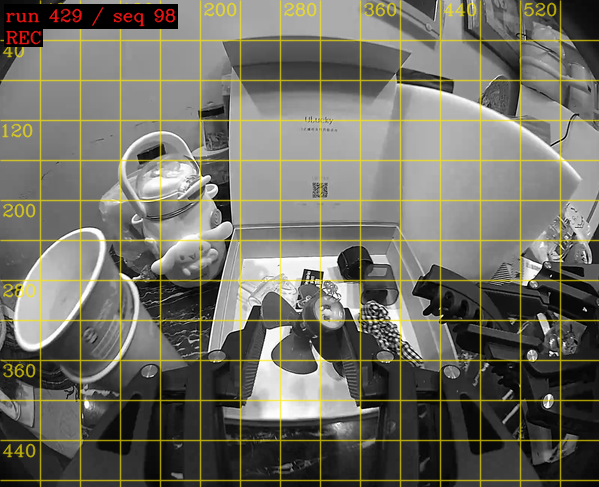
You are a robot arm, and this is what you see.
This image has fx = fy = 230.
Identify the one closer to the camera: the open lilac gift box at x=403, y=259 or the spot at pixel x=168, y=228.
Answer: spot at pixel x=168, y=228
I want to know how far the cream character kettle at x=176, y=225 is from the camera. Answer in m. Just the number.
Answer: 0.211
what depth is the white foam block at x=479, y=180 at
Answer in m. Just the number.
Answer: 0.184
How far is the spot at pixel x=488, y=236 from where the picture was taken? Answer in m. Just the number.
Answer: 0.211
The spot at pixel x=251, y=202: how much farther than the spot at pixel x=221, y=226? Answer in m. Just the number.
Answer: 0.044
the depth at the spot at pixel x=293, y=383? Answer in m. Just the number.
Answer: 0.202
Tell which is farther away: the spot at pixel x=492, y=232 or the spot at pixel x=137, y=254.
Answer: spot at pixel x=137, y=254
